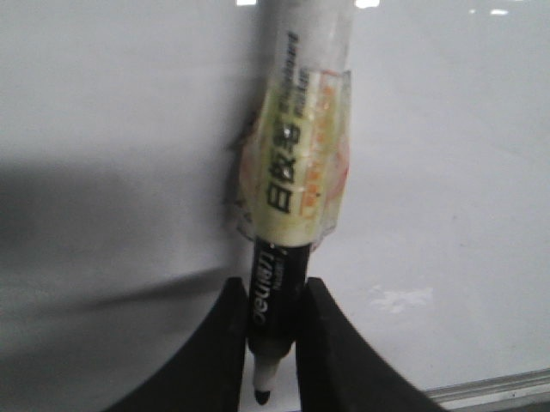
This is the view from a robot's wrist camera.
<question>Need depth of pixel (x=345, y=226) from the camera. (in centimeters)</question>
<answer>roughly 13.4cm</answer>
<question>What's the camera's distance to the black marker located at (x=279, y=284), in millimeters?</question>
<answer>roughly 101mm</answer>
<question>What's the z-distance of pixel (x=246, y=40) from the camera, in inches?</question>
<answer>roughly 4.0in</answer>
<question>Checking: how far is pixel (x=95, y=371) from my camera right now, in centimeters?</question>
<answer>roughly 14.5cm</answer>
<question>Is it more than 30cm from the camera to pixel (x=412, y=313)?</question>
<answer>no</answer>
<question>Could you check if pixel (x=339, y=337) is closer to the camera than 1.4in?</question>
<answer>no</answer>
